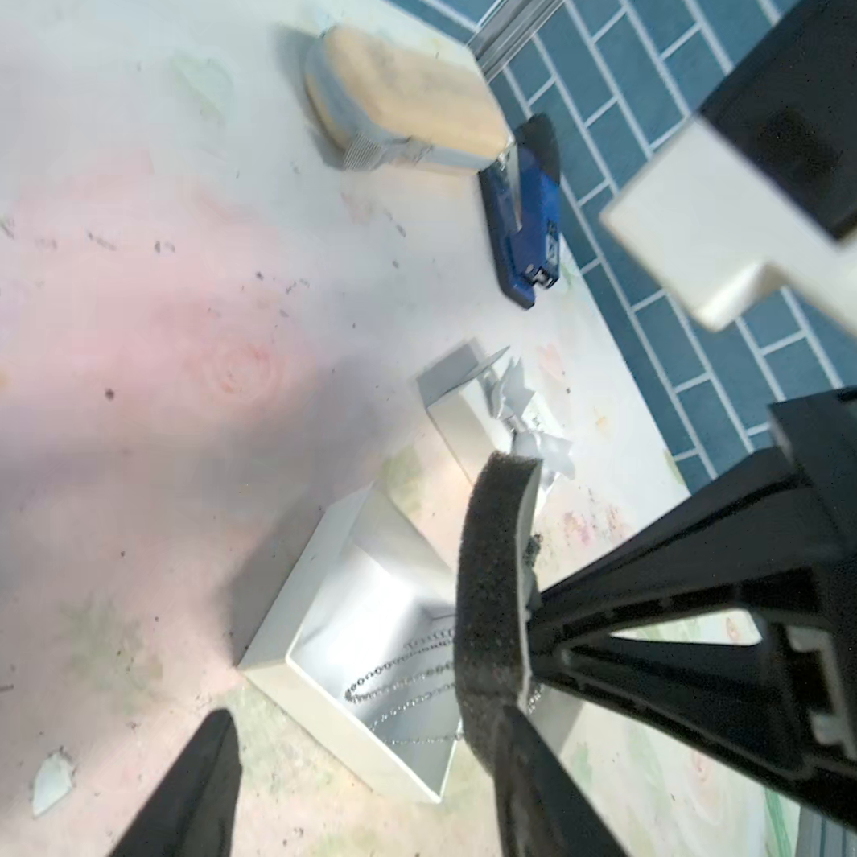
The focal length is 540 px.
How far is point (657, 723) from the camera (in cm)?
12.2
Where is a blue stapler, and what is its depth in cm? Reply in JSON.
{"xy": [522, 175], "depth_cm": 42.5}
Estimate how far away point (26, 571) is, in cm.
15.0
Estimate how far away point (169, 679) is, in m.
0.163
